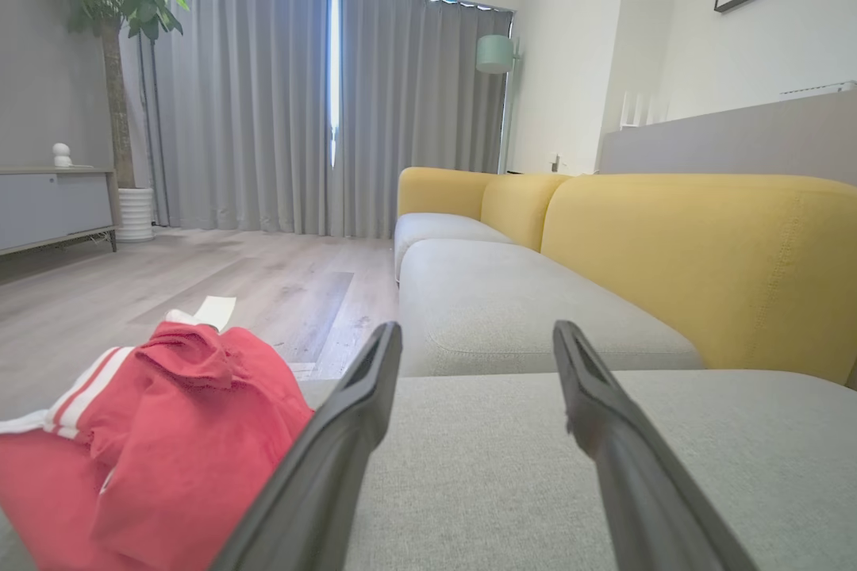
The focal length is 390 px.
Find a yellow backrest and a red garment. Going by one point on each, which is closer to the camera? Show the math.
Yellow backrest: pixel (747, 256), depth: about 71.2 cm
Red garment: pixel (179, 419), depth: about 20.2 cm
Depths: 20.2 < 71.2
Closer to the camera: red garment
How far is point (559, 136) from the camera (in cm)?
228.3
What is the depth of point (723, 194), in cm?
80.1
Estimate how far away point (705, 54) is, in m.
1.55
